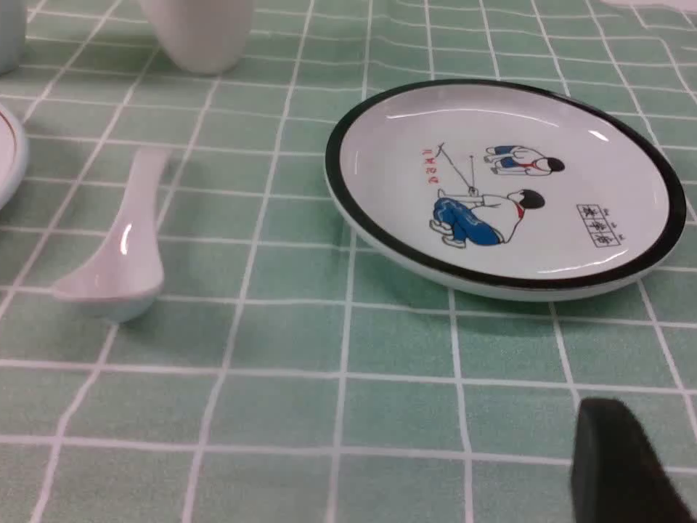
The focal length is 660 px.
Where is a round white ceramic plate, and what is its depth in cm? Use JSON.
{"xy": [502, 189], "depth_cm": 37.1}
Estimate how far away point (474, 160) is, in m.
0.388
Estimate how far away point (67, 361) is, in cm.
26.3
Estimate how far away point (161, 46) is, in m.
0.460
